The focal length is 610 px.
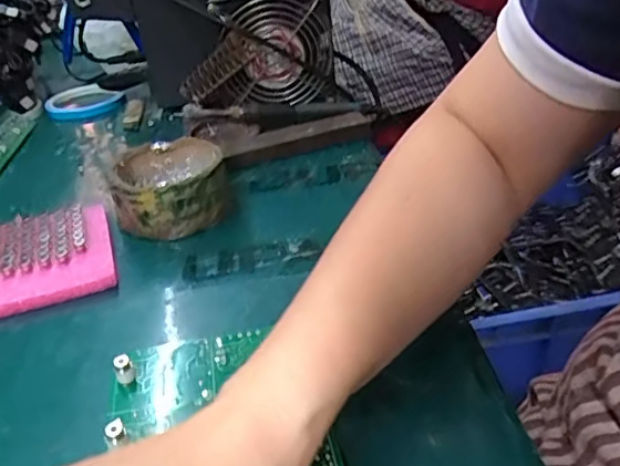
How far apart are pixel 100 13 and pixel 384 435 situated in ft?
1.689

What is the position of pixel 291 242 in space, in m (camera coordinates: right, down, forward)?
(-0.013, 0.007, 0.445)

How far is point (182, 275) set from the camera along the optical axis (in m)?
0.421

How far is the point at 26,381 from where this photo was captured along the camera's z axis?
1.154 ft

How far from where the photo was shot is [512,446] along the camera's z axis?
0.285 meters

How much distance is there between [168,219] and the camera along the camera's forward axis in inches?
17.83

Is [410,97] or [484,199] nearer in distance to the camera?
[484,199]

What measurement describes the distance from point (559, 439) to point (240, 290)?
0.736 ft

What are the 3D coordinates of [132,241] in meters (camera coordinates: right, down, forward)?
(-0.135, 0.007, 0.463)

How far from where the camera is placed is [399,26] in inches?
45.82

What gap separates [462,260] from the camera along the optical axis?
31.7 centimetres

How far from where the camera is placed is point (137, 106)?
69.7 centimetres

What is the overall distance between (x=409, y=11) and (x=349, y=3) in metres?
0.132

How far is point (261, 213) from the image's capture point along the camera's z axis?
1.591 ft

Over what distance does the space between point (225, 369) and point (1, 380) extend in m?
0.135

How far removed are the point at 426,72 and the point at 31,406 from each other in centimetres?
98.4

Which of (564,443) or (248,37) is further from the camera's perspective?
(248,37)

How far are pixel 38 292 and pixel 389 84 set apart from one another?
89.9cm

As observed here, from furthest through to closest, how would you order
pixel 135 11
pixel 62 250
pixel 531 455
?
pixel 135 11
pixel 62 250
pixel 531 455

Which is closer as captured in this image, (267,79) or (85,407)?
(85,407)

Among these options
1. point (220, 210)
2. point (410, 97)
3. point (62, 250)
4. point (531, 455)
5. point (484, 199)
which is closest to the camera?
point (531, 455)

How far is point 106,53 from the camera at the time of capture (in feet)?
2.708

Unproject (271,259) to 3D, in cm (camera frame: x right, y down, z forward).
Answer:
(-2.7, 1.9, 43.2)
